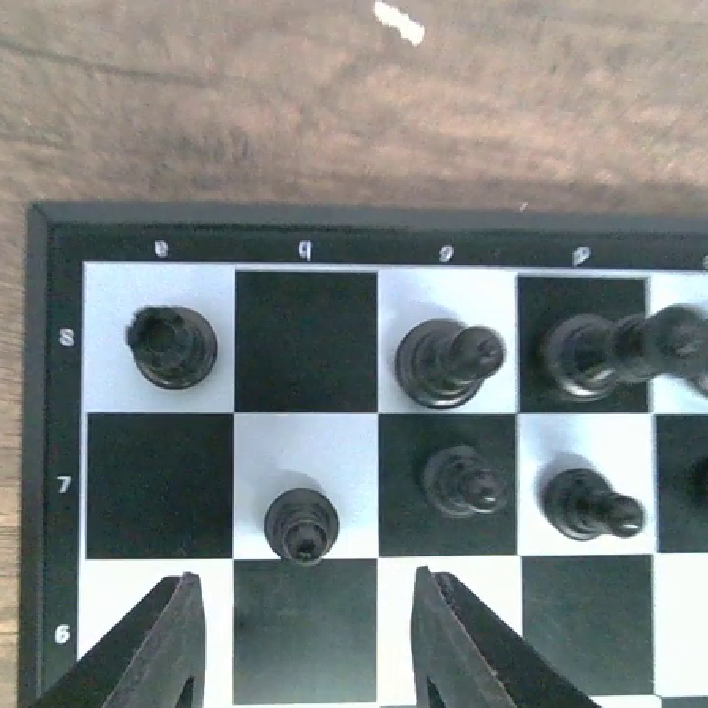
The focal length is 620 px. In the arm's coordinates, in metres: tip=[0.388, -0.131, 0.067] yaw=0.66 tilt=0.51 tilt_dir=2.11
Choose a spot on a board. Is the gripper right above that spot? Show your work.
Board: pixel (674, 623)
Spot straight below the gripper: (300, 566)
Offset right in the picture ~ 0.085 m
Offset up in the picture ~ -0.016 m
Picture right, in the arm's axes = (cos(yaw), sin(yaw)) = (cos(0.66), sin(0.66)) = (0.790, 0.613)
Picture up, in the arm's axes = (-sin(yaw), cos(yaw)) = (-0.613, 0.790)
Move = offset right * picture right + offset up * picture up = 0.085 * (0.790, 0.613) + (-0.016) * (-0.613, 0.790) = (0.077, 0.039) m
New position = tip + move = (0.388, -0.131) + (0.077, 0.039) = (0.465, -0.092) m
Distance to move = sqrt(0.077**2 + 0.039**2) = 0.086 m
Lined up (within 0.02 m)? 0.086 >= 0.02, so no
